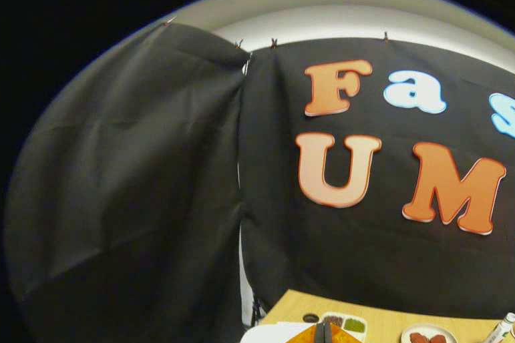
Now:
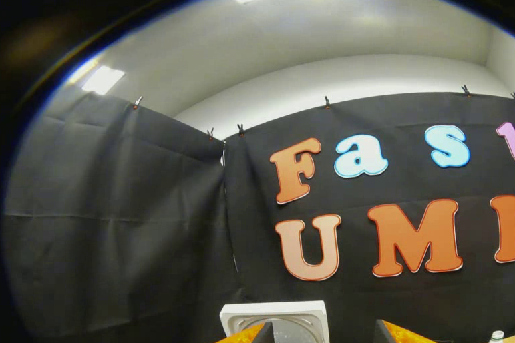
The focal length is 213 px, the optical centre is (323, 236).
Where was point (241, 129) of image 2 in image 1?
[274, 42]
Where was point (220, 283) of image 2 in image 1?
[217, 196]
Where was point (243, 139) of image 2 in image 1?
[274, 51]
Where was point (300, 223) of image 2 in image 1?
[329, 139]
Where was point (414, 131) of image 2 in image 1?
[479, 89]
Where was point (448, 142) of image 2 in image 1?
[510, 113]
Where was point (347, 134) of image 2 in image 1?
[404, 67]
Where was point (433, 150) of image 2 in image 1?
[495, 113]
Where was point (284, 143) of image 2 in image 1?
[327, 60]
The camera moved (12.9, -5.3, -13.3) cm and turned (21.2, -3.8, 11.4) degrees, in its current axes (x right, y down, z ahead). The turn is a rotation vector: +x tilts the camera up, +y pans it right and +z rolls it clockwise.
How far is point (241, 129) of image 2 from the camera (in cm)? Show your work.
In image 1: (274, 42)
Lens distortion: too large to triangulate
Depth ~ 115.7 cm
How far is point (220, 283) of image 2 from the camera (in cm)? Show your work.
In image 1: (217, 196)
Lens distortion: too large to triangulate
Depth ~ 94.9 cm
